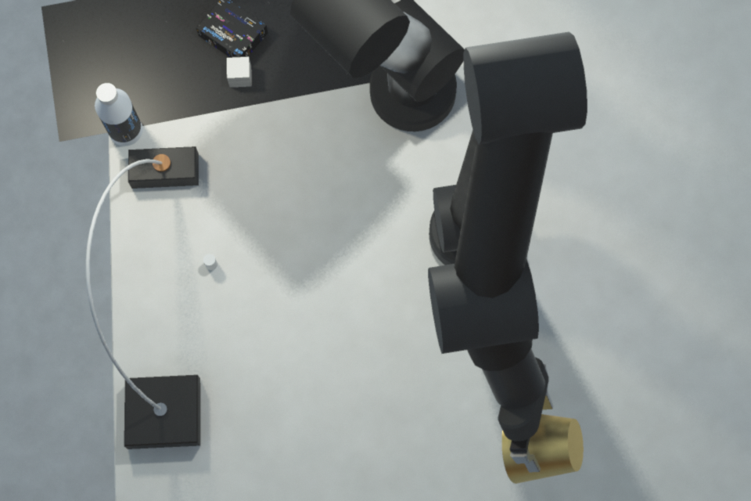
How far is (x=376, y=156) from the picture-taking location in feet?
6.659

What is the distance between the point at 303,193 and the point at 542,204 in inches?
14.78

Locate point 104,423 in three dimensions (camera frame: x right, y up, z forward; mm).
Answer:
(-587, -375, 2764)

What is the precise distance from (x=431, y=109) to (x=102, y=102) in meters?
0.507

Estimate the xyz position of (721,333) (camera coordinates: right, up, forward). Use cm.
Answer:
(52.5, -12.5, 193.3)

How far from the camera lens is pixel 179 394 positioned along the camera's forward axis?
6.188 ft

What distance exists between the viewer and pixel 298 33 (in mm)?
2098

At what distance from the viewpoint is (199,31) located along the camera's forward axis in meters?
2.077

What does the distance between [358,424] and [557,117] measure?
2.583ft

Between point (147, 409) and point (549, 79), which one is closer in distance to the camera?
point (549, 79)

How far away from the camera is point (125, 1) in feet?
6.958

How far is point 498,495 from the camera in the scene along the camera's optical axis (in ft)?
6.117

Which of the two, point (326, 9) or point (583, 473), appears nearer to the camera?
point (326, 9)

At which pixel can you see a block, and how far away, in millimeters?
(238, 72), 2039 millimeters

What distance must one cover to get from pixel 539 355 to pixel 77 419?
1.245m

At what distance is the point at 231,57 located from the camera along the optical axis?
6.826 ft

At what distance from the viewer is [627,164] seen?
2.018 m

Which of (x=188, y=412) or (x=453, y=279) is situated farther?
(x=188, y=412)

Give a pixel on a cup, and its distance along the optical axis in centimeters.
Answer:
[548,450], 151.3 centimeters
